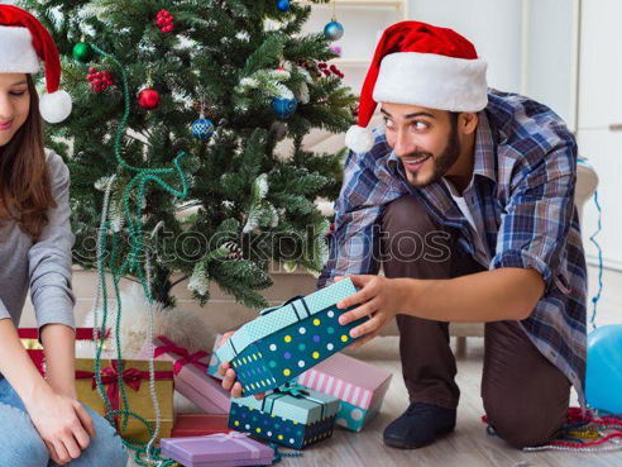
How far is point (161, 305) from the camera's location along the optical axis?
220 centimetres

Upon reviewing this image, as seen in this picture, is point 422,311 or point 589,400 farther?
point 589,400

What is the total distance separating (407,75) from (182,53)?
0.70 m

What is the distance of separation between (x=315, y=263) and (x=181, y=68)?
0.54 m

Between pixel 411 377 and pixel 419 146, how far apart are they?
1.74 ft

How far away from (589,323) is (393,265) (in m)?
1.60

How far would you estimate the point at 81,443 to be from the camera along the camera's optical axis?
4.55 ft

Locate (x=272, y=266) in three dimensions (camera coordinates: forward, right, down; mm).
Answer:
(2563, -108, 92)

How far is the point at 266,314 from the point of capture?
1.54 meters

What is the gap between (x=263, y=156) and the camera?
6.86 feet

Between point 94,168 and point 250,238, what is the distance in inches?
15.6

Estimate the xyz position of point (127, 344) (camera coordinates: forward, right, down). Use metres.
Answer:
(1.99, -0.40, 0.24)

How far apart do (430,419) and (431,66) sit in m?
0.70

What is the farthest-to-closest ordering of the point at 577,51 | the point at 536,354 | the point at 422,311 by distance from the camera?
the point at 577,51 → the point at 536,354 → the point at 422,311

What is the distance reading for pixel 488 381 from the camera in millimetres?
1855

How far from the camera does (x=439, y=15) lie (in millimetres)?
6027

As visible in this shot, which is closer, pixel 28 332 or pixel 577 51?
pixel 28 332

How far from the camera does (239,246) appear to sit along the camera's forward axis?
2121 millimetres

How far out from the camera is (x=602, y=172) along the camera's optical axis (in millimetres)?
4989

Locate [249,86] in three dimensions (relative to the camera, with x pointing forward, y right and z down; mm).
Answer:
(2022, -135, -323)

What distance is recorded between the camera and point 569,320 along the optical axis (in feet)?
6.01

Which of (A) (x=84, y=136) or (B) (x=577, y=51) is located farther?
(B) (x=577, y=51)

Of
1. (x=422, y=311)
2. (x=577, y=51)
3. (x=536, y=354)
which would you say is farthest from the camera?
(x=577, y=51)
